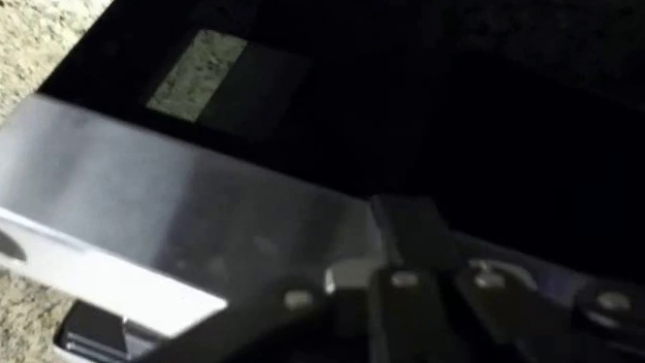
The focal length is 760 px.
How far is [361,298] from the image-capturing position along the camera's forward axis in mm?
132

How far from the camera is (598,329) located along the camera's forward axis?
0.397ft

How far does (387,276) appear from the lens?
0.129m

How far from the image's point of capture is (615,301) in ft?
0.405

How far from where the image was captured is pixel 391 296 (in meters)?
0.123

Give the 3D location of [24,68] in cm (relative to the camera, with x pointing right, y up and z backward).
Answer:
(-27.5, 10.4, -67.5)

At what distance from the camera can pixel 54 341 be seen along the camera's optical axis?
277mm

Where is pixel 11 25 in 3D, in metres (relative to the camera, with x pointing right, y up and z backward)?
(-0.265, 0.133, -0.623)

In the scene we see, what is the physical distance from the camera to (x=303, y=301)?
120 millimetres

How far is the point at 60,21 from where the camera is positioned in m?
0.593

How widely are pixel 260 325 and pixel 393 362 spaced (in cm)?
2.3

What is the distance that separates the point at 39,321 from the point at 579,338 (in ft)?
2.268

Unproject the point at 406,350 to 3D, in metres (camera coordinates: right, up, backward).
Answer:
(0.011, -0.022, -0.102)

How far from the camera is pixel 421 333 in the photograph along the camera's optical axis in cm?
10.7
